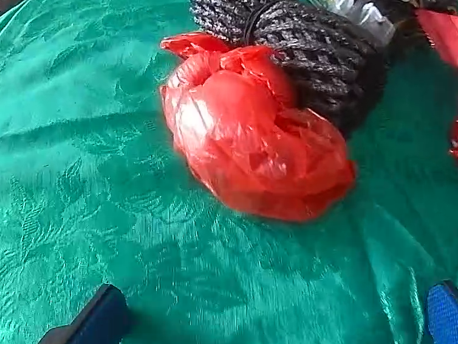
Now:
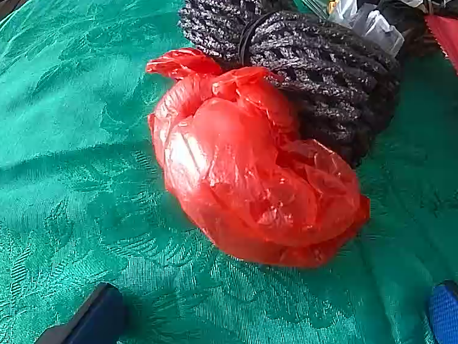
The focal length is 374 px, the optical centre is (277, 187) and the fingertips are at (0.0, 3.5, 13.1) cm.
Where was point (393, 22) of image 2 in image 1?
[385, 14]
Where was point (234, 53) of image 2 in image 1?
[239, 37]
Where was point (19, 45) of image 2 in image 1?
[36, 27]
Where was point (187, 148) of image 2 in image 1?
[196, 109]
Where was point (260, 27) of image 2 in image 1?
[264, 14]
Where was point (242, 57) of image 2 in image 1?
[247, 40]
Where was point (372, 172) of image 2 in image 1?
[362, 144]
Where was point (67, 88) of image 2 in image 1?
[82, 65]
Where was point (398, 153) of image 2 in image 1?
[387, 131]
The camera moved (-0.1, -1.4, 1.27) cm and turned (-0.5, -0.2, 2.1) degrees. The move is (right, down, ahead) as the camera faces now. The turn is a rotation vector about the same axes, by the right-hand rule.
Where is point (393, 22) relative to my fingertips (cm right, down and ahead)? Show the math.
In image 1: (385, 14)
Lens distortion: too large to triangulate
Depth ≈ 14.3 cm
Right of the camera ≈ 4.9 cm
Down from the camera ≈ -7.0 cm
Offset = (right, down, depth) − fingertips = (4.9, -7.0, 14.3) − (0.0, 3.5, 13.1) = (4.9, -10.5, 1.2) cm
Between the fingers? no
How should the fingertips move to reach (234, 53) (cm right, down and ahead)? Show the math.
In image 1: (239, 37)
Lens distortion: too large to triangulate
Depth ≈ 14.5 cm
Right of the camera ≈ -1.8 cm
Down from the camera ≈ -5.5 cm
Offset = (right, down, depth) − fingertips = (-1.8, -5.5, 14.5) − (0.0, 3.5, 13.1) = (-1.8, -9.0, 1.4) cm
Between the fingers? no
